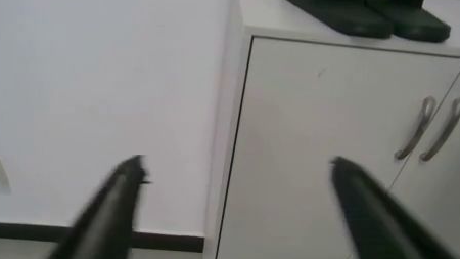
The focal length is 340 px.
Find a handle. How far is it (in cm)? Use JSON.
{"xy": [403, 153], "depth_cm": 31.8}
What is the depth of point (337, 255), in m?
0.43
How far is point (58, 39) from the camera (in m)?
0.45
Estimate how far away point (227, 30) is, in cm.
41.4
